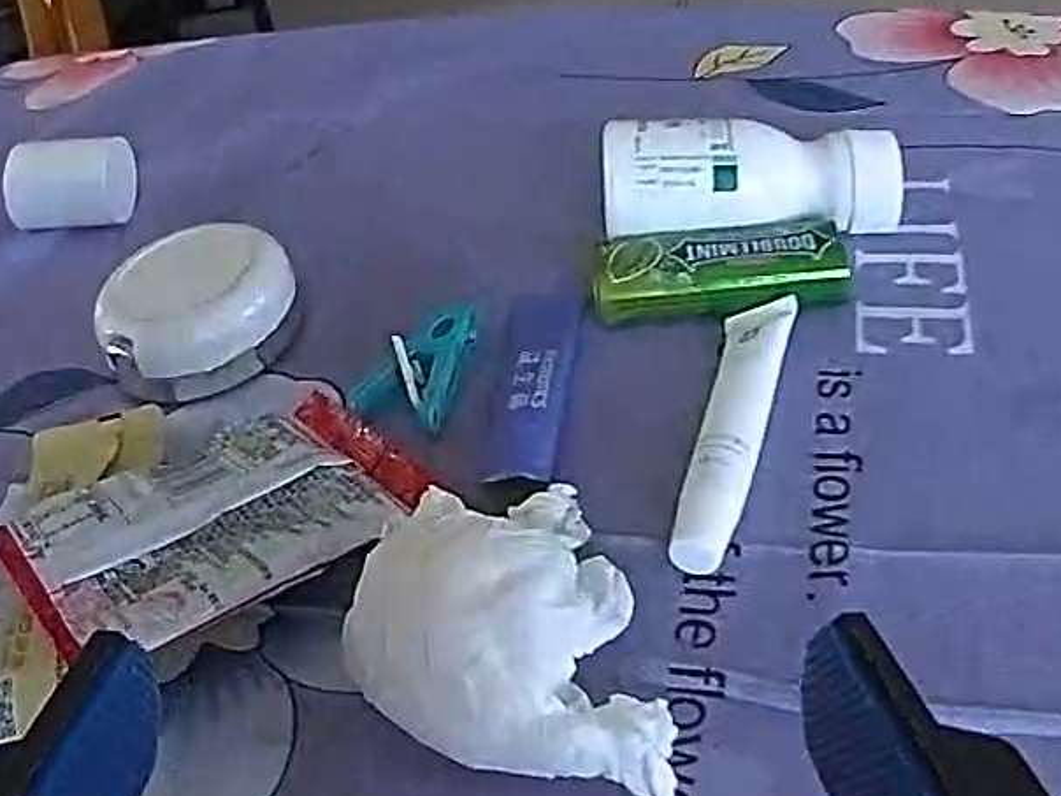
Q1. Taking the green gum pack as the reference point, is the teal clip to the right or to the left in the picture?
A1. left

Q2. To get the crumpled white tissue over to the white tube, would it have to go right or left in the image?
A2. right

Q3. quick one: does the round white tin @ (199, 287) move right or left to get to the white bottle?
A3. right

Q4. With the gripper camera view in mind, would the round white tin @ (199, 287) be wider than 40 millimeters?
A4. Yes

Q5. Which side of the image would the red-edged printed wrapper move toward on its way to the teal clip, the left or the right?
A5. right

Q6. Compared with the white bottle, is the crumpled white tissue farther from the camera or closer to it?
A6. closer

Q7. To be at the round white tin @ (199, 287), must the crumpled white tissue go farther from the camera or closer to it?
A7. farther

